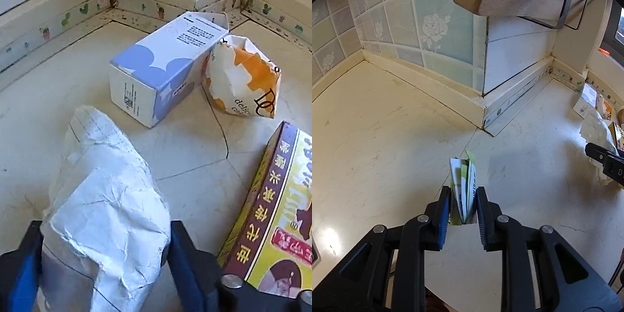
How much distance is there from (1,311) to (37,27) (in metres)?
0.222

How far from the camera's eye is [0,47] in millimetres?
192

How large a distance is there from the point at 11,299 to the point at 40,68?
162 mm

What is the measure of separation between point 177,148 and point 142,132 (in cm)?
2.2

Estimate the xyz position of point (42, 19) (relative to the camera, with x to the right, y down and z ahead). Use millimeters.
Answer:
(-95, -122, 212)

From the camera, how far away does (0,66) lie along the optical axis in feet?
0.593

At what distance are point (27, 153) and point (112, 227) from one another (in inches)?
3.27

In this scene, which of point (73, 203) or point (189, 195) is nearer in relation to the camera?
point (73, 203)

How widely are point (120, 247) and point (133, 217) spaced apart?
0.036 feet

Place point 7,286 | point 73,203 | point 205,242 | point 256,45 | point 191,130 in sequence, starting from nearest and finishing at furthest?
point 7,286
point 73,203
point 205,242
point 191,130
point 256,45

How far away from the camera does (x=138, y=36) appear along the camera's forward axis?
0.678ft

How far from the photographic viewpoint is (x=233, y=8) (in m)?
0.254

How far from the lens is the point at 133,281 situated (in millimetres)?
85

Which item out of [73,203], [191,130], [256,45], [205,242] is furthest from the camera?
[256,45]

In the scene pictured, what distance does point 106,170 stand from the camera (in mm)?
99

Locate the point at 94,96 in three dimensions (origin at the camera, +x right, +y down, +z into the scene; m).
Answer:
(-0.037, -0.037, 0.169)

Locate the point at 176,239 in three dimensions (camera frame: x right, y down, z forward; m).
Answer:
(0.008, 0.031, 0.103)

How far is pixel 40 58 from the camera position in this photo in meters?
0.186

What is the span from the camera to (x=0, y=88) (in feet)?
0.554

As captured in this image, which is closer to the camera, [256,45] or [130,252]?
[130,252]

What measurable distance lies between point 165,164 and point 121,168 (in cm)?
5.0

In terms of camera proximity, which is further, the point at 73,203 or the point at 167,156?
the point at 167,156

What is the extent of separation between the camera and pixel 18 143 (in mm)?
147
